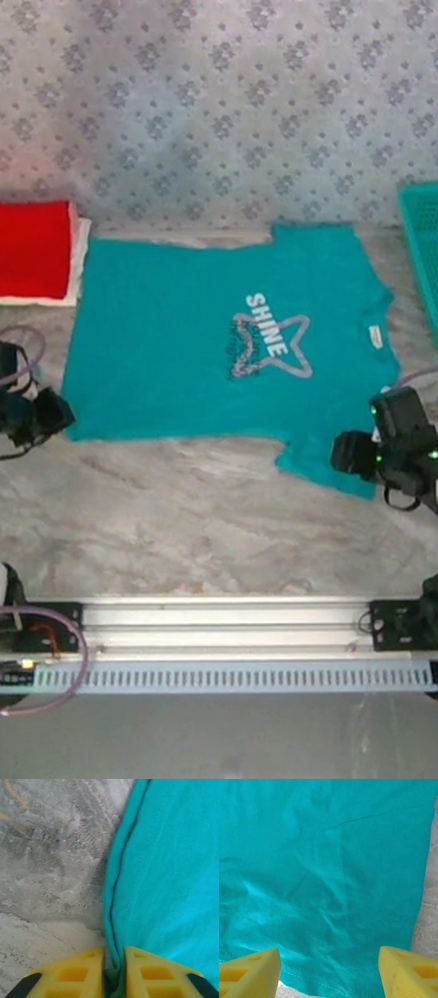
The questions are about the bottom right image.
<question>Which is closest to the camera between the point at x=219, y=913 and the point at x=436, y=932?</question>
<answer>The point at x=436, y=932.</answer>
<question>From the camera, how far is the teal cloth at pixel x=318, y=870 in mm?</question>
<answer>131 mm.</answer>
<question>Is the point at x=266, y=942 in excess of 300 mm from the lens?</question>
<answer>No.</answer>
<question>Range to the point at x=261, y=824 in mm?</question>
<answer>146 mm.</answer>
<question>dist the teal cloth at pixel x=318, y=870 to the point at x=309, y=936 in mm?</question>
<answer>49 mm.</answer>
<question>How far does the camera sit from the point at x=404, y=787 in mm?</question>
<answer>117 mm.</answer>
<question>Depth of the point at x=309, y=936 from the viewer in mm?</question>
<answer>132 mm.</answer>
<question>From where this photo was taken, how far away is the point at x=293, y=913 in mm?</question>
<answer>135 mm.</answer>
